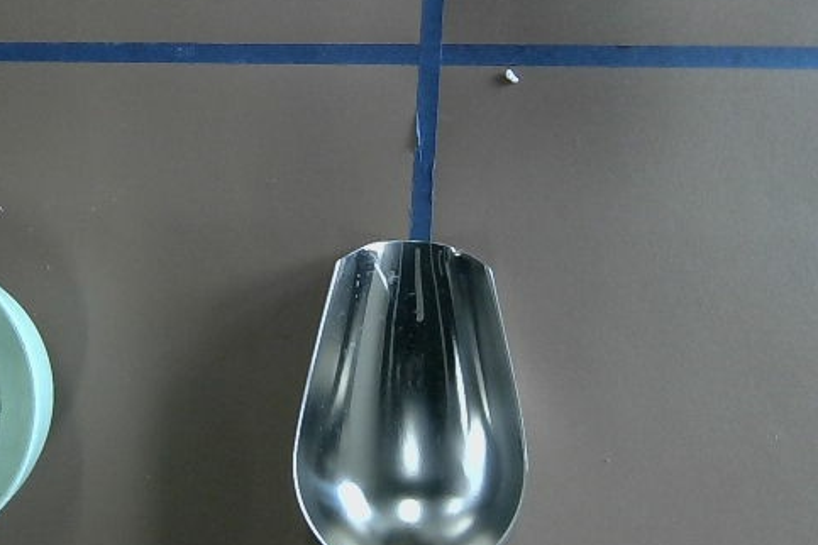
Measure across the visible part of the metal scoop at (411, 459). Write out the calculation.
True size ≈ 9.8 cm
Edges: (295, 459), (525, 459)
Apparent size = 525 - 295 = 230 px
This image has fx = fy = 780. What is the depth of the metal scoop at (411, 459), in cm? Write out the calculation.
Distance = focal length * true size / apparent size = 780 * 9.8 / 230 = 33.2 cm
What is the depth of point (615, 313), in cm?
35.9
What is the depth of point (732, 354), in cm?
35.1
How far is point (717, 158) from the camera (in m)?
0.354
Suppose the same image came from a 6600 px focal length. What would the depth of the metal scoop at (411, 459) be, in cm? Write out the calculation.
Distance = focal length * true size / apparent size = 6600 * 9.8 / 230 = 281.2 cm
